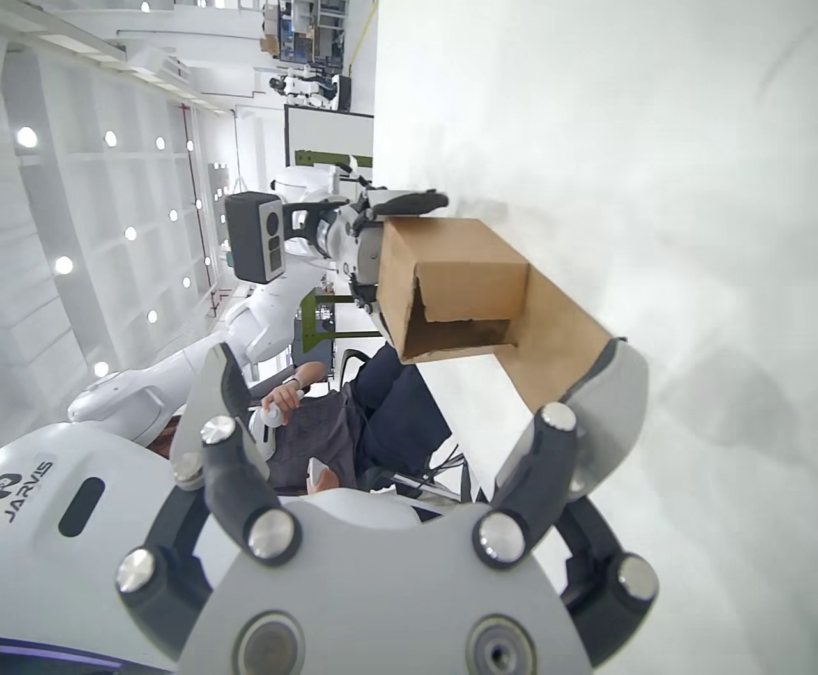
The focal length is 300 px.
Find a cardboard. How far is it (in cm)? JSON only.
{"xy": [455, 291], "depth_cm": 19.5}
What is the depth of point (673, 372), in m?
0.113
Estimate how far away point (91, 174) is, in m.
4.137
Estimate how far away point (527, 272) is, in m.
0.198
